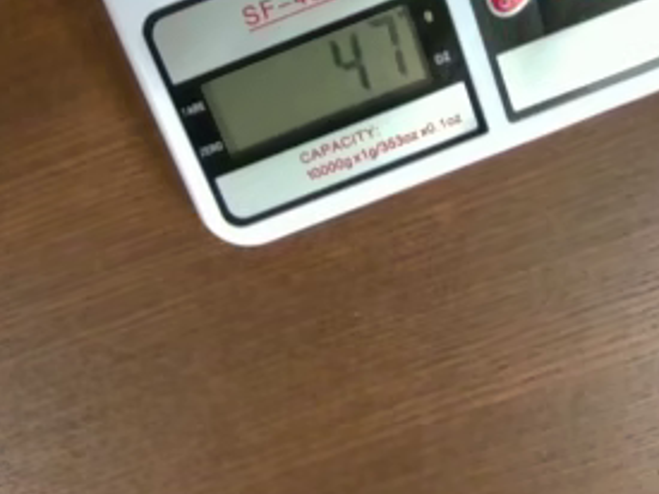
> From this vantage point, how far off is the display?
7.3 inches
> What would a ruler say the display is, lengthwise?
2.0 inches
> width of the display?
0.7 inches
